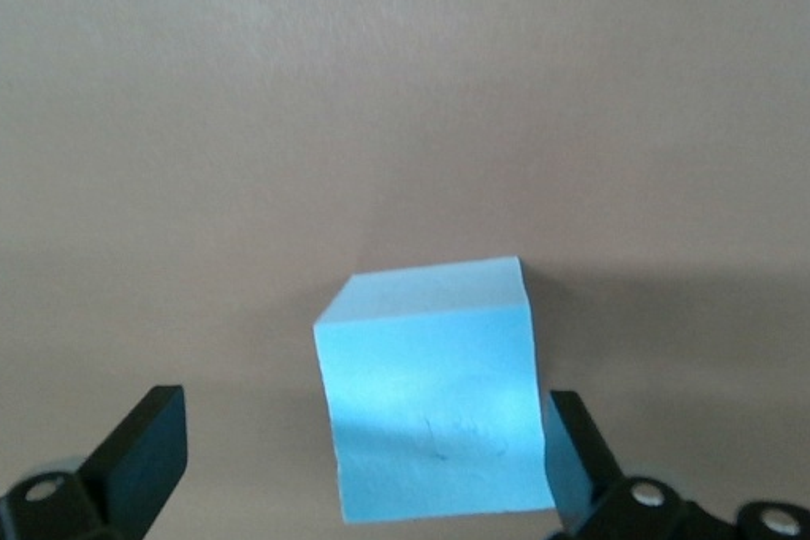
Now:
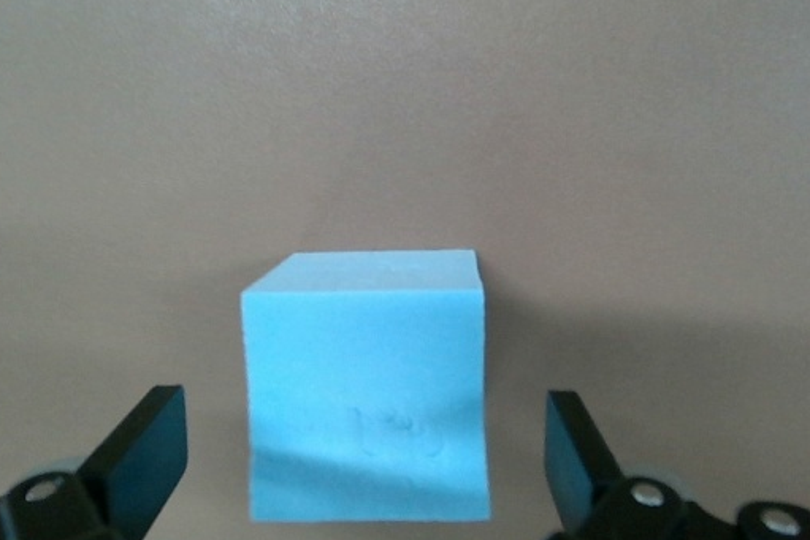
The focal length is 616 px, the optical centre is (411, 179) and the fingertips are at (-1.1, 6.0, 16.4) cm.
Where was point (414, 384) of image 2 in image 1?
[474, 392]
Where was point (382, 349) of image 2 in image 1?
[443, 364]
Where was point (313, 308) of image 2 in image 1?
[379, 334]
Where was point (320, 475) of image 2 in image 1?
[400, 480]
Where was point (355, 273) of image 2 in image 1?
[412, 293]
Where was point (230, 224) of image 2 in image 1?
[292, 253]
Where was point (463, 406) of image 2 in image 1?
[520, 405]
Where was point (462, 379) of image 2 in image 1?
[516, 382]
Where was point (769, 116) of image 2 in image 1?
[790, 100]
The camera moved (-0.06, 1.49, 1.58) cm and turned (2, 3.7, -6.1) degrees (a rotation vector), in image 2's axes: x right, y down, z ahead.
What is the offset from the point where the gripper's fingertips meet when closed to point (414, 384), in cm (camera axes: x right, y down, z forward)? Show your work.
Same point in image 1: (474, 392)
Lens distortion: small
Corrected for the turn = (474, 392) rotated by (-2, -3.7, 6.1) degrees = (410, 419)
Parallax in y = 419 − 384 = 35 px
Pixels from centre = 419 − 179 = 240 px
Depth = (focal length × move down − pixels from centre × move ahead) / parallax = (616 × 1.49 − 240 × 1.58) / 35 = (917.84 − 379.2) / 35 = 538.64 / 35 = 15.4 cm
Right of the camera = (x − centre x) × depth / focal length = (414 − 411) × 15.4 / 616 = 0.1 cm
Down from the camera = (y − centre y) × depth / focal length = (384 − 179) × 15.4 / 616 = 5.1 cm
From the fingertips = (right, down, depth) − fingertips = (0.1, 5.1, 15.4) − (-1.1, 6.0, 16.4) = (1.2, -0.9, -1.0) cm
Between the fingers? yes
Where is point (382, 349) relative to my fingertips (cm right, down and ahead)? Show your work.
Same point in image 1: (443, 364)
Lens distortion: small
Corrected for the turn = (443, 364) rotated by (-2, -3.7, 6.1) degrees = (382, 388)
Parallax in y = 388 − 349 = 39 px
Pixels from centre = 388 − 179 = 209 px
Depth = (focal length × move down − pixels from centre × move ahead) / parallax = (616 × 1.49 − 209 × 1.58) / 39 = (917.84 − 330.22) / 39 = 587.62 / 39 = 15.1 cm
Right of the camera = (x − centre x) × depth / focal length = (382 − 411) × 15.1 / 616 = -0.7 cm
Down from the camera = (y − centre y) × depth / focal length = (349 − 179) × 15.1 / 616 = 4.2 cm
From the fingertips = (right, down, depth) − fingertips = (-0.7, 4.2, 15.1) − (-1.1, 6.0, 16.4) = (0.4, -1.8, -1.3) cm
Between the fingers? no
